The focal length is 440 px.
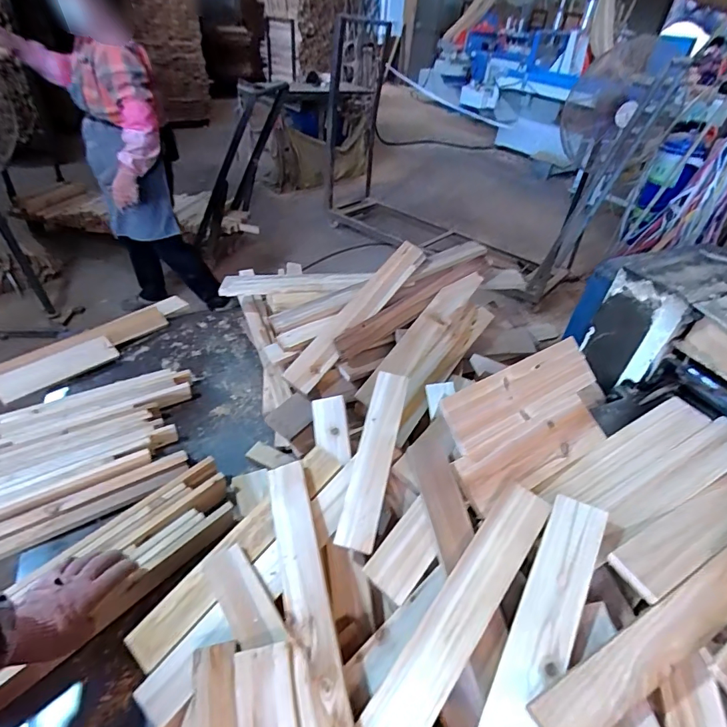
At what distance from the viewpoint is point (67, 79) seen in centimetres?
180.7

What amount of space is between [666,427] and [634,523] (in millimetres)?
176

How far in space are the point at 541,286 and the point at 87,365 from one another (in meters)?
2.215

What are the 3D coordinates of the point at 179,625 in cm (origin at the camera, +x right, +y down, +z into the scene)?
(-21.3, 30.4, 50.3)

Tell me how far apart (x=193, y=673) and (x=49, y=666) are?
0.294m

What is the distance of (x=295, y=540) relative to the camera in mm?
537

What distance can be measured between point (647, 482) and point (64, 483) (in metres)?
0.934

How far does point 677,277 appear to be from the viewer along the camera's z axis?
0.706 meters

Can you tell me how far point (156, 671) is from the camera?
480mm

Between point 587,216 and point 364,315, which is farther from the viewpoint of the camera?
point 587,216

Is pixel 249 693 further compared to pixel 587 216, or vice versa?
pixel 587 216

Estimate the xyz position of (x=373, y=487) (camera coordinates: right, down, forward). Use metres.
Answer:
(0.013, 0.165, 0.580)

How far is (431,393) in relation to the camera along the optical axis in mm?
775

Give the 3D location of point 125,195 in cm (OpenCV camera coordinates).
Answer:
(-94.9, -67.0, 173.7)

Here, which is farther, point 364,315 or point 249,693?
point 364,315

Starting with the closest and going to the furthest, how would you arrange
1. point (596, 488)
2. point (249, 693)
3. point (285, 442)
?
1. point (249, 693)
2. point (596, 488)
3. point (285, 442)

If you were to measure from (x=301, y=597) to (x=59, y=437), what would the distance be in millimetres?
630

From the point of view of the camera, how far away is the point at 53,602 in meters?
0.540

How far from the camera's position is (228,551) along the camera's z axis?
1.771ft

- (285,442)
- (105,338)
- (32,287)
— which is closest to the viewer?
(285,442)

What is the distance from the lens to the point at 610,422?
694 mm

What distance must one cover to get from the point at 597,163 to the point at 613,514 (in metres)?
2.426

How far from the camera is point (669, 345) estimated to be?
0.700 m
